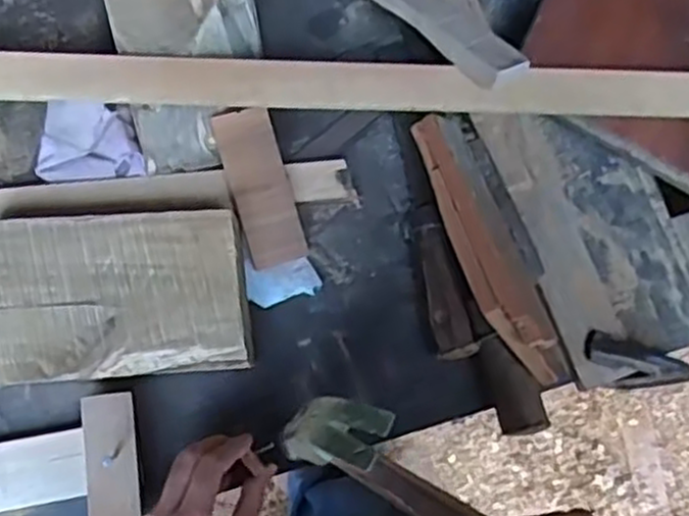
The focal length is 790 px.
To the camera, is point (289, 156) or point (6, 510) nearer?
point (6, 510)

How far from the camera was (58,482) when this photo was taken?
0.524 metres

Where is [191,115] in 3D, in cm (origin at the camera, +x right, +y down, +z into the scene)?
(-11.2, -10.4, 56.9)

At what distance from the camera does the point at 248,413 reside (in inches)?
22.19

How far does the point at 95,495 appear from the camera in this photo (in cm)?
50.1

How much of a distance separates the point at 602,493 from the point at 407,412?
77.4 cm

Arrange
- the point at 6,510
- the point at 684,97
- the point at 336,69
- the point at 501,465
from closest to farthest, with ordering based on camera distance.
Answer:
the point at 6,510
the point at 336,69
the point at 684,97
the point at 501,465

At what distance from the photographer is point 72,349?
508mm

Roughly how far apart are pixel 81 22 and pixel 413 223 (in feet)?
0.996

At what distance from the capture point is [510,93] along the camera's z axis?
23.37 inches

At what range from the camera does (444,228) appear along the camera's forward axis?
1.915 ft

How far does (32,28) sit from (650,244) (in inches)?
20.26

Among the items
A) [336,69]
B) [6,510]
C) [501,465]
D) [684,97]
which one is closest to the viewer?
[6,510]

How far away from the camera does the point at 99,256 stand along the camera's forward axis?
523 millimetres

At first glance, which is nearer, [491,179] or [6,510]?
[6,510]

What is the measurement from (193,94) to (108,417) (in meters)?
0.235

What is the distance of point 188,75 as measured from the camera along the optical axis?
0.560 metres

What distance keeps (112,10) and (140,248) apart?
17.9cm

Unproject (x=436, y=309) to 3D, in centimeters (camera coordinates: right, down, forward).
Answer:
(6.6, 3.8, 58.7)

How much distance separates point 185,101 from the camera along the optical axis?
1.847ft

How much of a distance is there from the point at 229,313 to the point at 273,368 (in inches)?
2.52

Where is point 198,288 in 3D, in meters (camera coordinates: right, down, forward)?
(-0.100, 0.021, 0.534)
